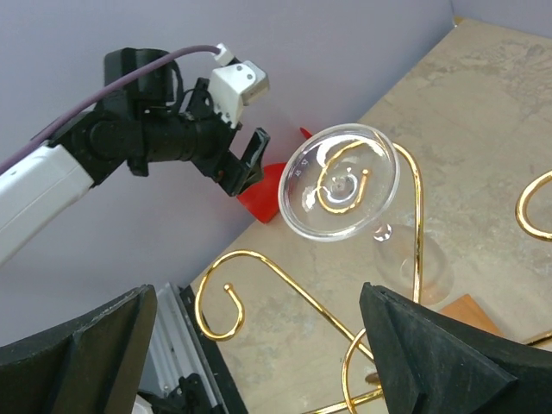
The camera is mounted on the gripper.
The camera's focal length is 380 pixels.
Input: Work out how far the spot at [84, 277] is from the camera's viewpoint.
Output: around 63.6 cm
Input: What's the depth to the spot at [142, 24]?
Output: around 47.2 cm
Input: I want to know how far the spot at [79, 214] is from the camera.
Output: around 56.8 cm
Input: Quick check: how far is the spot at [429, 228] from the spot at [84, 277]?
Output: around 56.7 cm
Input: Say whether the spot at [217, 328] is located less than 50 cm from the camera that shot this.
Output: no
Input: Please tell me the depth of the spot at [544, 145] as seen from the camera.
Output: around 49.7 cm
